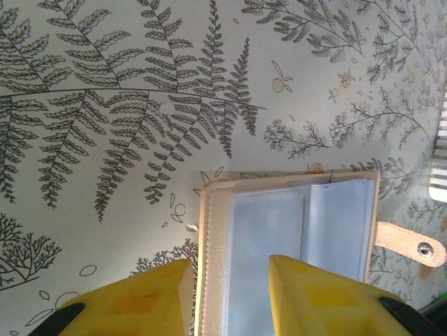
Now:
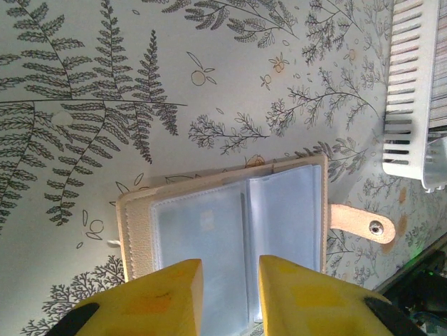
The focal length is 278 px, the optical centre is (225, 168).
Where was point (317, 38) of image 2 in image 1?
[382, 59]
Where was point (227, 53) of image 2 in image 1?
[304, 65]
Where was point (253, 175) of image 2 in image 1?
[314, 181]
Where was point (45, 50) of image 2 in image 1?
[163, 47]
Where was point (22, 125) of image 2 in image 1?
[137, 111]
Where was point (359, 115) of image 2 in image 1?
[412, 137]
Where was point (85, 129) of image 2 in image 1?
[183, 120]
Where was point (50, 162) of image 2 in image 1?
[153, 145]
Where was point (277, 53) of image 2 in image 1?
[346, 70]
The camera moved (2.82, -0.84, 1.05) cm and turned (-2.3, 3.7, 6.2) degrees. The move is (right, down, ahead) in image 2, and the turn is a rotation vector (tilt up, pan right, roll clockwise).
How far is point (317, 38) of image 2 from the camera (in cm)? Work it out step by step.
Same point in image 1: (382, 59)
Lens distortion: small
Without the rotation = (382, 59) rotated by (2.3, -3.7, -6.2) degrees = (349, 34)
Parallax in x = 349 - 317 = 32 px
Pixels from centre = 349 - 225 = 124 px
Depth = (focal length * move right - pixels from centre * move ahead) / parallax = (278 * 2.82 - 124 * 1.05) / 32 = (783.96 - 130.2) / 32 = 653.76 / 32 = 20.4 cm
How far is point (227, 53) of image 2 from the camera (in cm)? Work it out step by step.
Same point in image 1: (304, 65)
Lens distortion: small
Without the rotation = (304, 65) rotated by (2.3, -3.7, -6.2) degrees = (274, 47)
Parallax in x = 274 - 227 = 47 px
Pixels from centre = 274 - 225 = 49 px
Depth = (focal length * move right - pixels from centre * move ahead) / parallax = (278 * 2.82 - 49 * 1.05) / 47 = (783.96 - 51.45) / 47 = 732.51 / 47 = 15.6 cm
